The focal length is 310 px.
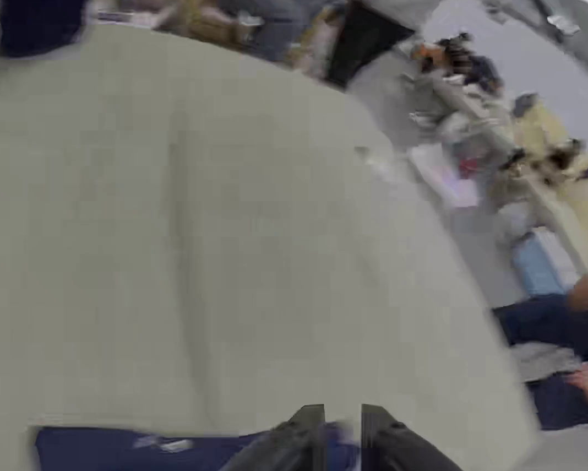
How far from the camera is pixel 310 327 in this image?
1.161 feet

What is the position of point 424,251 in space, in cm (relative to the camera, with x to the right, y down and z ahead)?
(25.0, 2.8, 56.6)

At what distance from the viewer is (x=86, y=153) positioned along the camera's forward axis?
1.201 feet

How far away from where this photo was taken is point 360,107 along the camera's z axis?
922 mm

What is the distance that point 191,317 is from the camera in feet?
1.00

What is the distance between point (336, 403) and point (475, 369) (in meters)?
0.28

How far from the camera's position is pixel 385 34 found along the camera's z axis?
126.9 centimetres

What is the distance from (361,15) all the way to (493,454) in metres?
1.59

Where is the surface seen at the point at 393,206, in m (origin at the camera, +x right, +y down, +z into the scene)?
(0.202, -0.063, 0.616)

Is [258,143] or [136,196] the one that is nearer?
[136,196]

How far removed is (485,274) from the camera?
5.365ft

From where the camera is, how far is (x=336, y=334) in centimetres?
36.2

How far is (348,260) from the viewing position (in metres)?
0.45

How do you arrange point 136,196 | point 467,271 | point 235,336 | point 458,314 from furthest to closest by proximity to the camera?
point 467,271, point 458,314, point 136,196, point 235,336

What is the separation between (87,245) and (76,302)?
0.07 meters

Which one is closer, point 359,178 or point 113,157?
point 113,157

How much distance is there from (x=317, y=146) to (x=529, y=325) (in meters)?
0.84

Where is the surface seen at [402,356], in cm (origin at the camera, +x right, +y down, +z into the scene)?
(14.3, 16.2, 37.8)

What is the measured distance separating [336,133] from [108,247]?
55.4cm

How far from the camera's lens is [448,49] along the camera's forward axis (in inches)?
139.27

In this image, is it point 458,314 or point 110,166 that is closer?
point 110,166

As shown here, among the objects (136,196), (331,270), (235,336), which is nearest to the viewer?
(235,336)

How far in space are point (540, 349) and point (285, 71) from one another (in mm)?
1157
